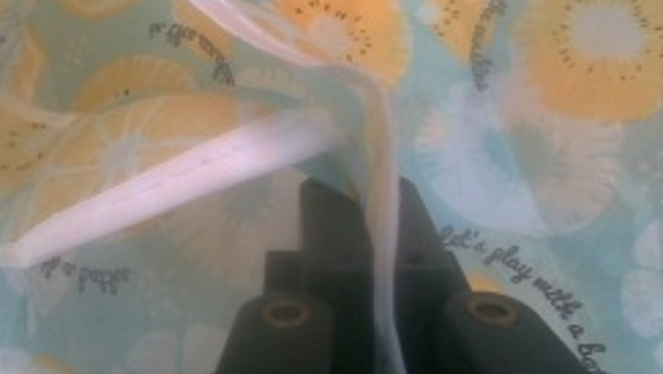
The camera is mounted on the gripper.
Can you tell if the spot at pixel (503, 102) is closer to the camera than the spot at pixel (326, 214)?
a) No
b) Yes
a
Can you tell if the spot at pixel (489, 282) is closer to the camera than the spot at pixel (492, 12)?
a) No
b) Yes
b
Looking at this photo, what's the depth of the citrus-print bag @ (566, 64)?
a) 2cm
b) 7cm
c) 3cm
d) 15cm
d
